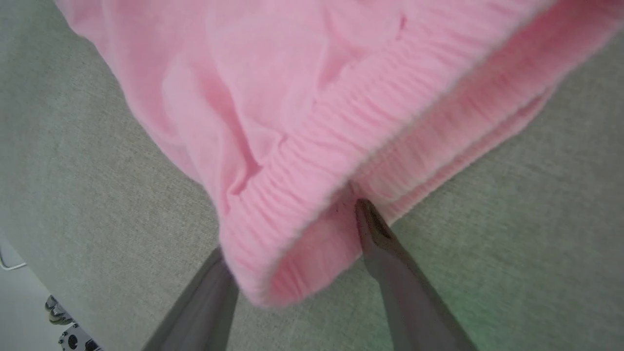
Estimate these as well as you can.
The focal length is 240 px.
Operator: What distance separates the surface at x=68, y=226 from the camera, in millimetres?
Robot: 154 millimetres
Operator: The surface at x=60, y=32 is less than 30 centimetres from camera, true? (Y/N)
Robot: Y
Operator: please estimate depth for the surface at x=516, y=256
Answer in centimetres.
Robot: 8 centimetres
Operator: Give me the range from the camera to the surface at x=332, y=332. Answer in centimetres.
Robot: 10 centimetres
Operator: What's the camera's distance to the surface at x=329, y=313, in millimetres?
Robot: 99 millimetres
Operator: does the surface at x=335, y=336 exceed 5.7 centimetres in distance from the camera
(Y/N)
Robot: Y
